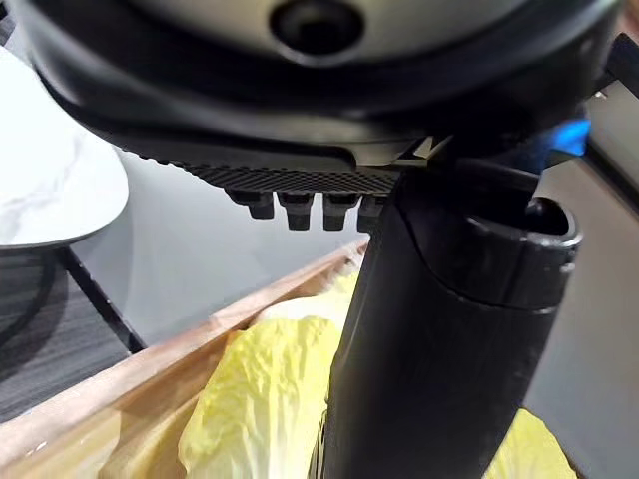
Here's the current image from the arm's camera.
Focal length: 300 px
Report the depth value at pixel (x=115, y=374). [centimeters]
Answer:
roughly 18.0 cm
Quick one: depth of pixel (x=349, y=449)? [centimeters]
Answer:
roughly 6.4 cm
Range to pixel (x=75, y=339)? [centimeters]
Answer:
roughly 81.0 cm
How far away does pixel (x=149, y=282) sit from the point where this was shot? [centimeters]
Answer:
roughly 94.4 cm
